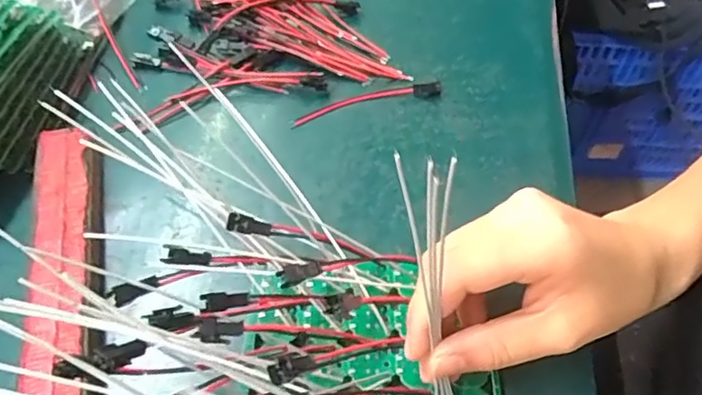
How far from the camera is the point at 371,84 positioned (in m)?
0.395

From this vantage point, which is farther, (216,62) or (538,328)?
(216,62)

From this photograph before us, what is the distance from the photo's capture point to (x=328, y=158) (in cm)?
36.6

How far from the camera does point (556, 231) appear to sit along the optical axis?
238mm

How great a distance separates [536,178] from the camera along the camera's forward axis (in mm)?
357

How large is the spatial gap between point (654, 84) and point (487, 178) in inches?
30.99

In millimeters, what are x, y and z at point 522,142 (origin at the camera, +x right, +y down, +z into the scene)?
(108, -35, 369)

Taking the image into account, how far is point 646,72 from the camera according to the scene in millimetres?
958

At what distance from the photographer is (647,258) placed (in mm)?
260

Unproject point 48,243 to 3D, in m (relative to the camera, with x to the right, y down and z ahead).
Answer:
(-0.153, 0.022, 0.321)

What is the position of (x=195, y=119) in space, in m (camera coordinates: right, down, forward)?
(-0.095, -0.049, 0.377)

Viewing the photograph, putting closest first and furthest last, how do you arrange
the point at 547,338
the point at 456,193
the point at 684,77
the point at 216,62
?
the point at 547,338
the point at 456,193
the point at 216,62
the point at 684,77

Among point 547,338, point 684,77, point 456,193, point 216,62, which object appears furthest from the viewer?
point 684,77

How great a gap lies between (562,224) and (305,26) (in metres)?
0.249

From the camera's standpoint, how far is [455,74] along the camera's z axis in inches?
15.85

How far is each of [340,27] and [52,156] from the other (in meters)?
0.199

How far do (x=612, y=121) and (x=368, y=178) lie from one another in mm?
871

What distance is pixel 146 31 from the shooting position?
0.412m

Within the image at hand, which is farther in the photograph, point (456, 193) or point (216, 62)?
point (216, 62)

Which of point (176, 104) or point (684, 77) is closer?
point (176, 104)

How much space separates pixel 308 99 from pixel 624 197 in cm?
101.3

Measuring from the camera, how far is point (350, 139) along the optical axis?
37.0 cm

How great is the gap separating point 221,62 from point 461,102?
161 mm
